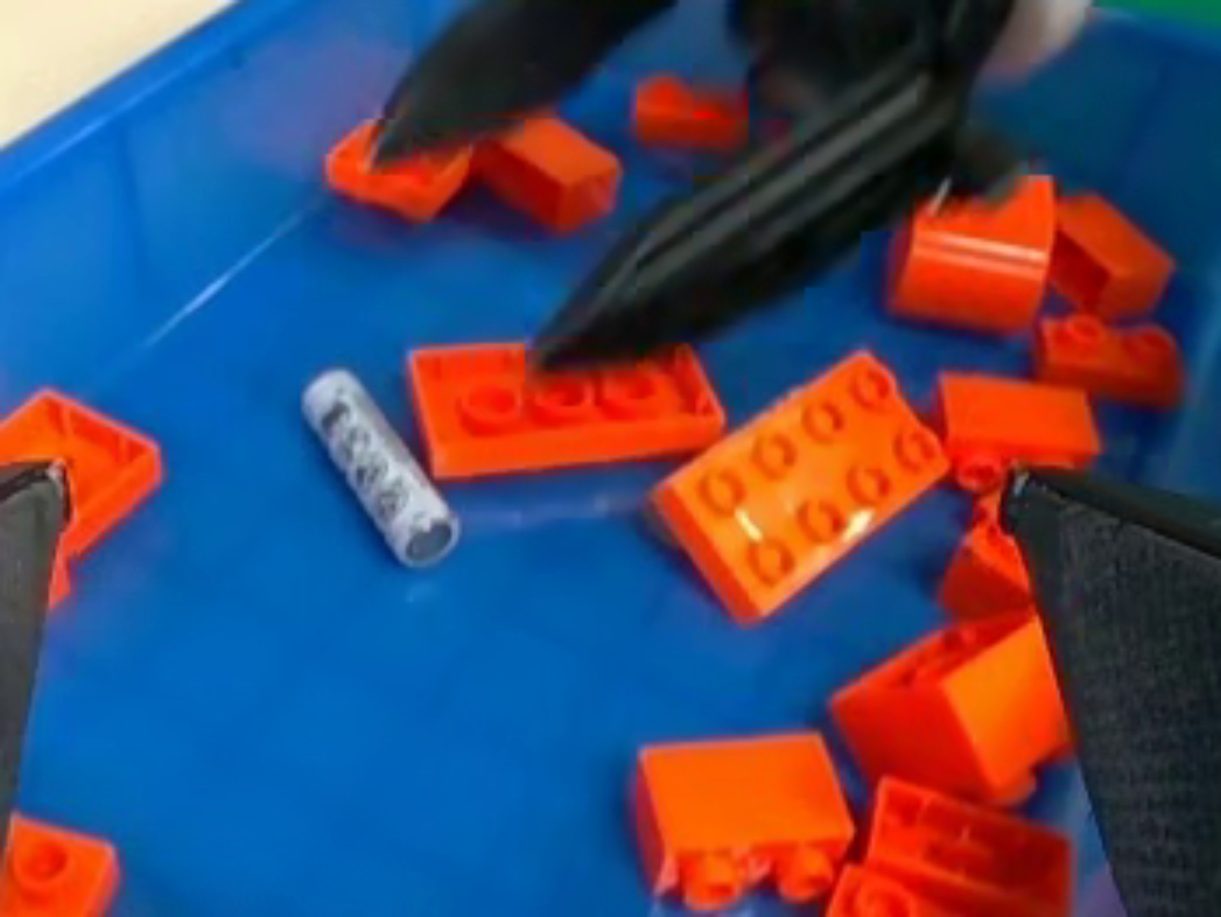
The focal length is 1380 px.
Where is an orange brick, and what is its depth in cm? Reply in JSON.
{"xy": [736, 817], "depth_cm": 21.1}
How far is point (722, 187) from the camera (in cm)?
22.8
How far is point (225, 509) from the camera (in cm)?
27.2
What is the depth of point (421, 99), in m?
0.274
